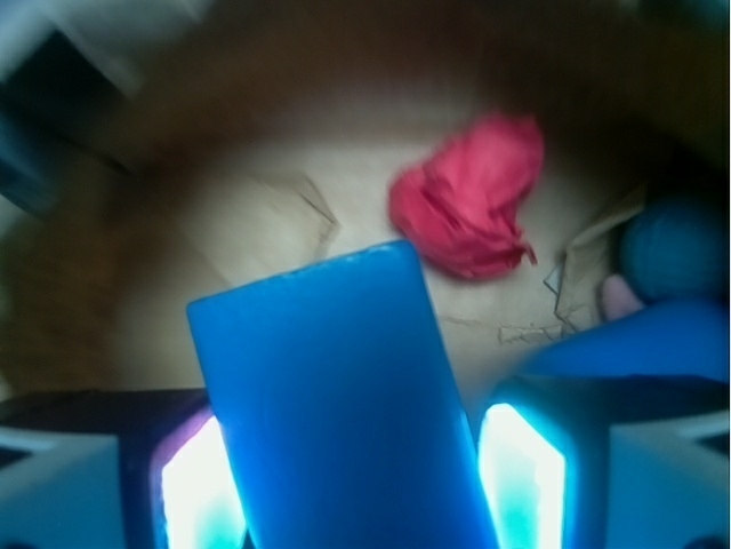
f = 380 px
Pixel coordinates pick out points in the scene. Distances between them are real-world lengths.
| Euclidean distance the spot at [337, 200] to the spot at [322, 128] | 33 millimeters |
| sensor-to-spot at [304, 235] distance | 174 millimeters |
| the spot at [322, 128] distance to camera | 170 millimeters |
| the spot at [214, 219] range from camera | 177 millimeters |
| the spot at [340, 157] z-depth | 172 millimeters |
